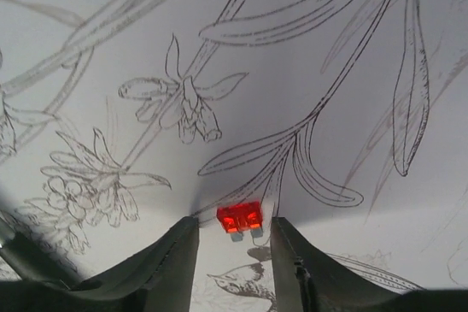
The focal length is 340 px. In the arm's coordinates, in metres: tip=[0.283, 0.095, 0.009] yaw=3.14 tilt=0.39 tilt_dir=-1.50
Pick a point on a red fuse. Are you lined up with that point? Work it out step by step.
Red fuse: pixel (240, 217)
Spot straight below the gripper: (225, 224)
Gap right in the image ≈ 0.007 m
Gap up in the image ≈ 0.004 m
Image right, in the arm's axes = (cos(yaw), sin(yaw)) = (cos(3.14), sin(3.14)) = (-1.000, 0.002)
Image up, in the arm's axes = (-sin(yaw), cos(yaw)) = (-0.002, -1.000)
Move = gap right × image right + gap up × image up = 0.007 × (-1.000, 0.002) + 0.004 × (-0.002, -1.000) = (-0.007, -0.004) m
Goal = tip + move = (0.283, 0.095) + (-0.007, -0.004) = (0.276, 0.091) m
Length of the move = √((-0.007)² + (-0.004)²) = 0.008 m
Lined up (within 0.02 m)? 0.008 < 0.02, so yes
